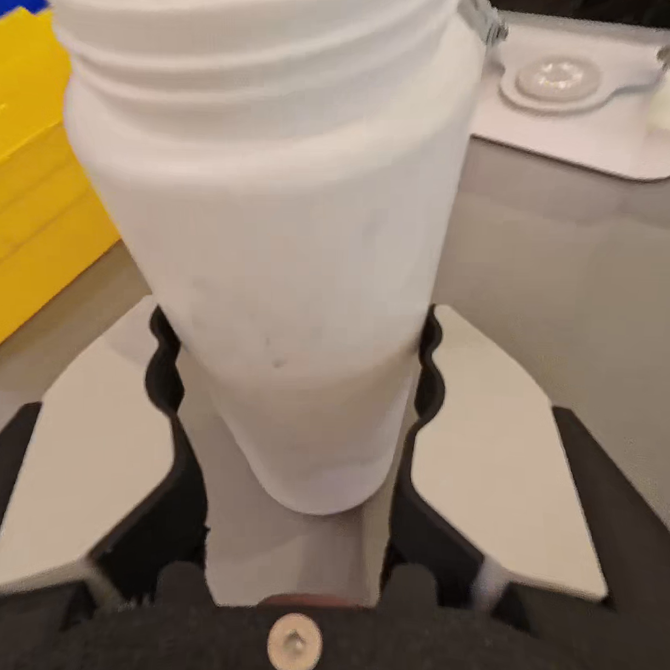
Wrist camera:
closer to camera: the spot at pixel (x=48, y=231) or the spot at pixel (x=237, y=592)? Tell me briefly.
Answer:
The spot at pixel (x=237, y=592).
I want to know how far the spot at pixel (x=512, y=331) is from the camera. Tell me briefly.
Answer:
Close to 262 mm.
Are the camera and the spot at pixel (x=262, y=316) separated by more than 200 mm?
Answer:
no
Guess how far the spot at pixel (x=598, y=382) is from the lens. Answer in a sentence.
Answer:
It's roughly 240 mm from the lens.
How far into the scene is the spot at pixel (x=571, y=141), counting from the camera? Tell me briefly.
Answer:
Maybe 343 mm.
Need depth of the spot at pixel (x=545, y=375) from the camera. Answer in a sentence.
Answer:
That's 246 mm.
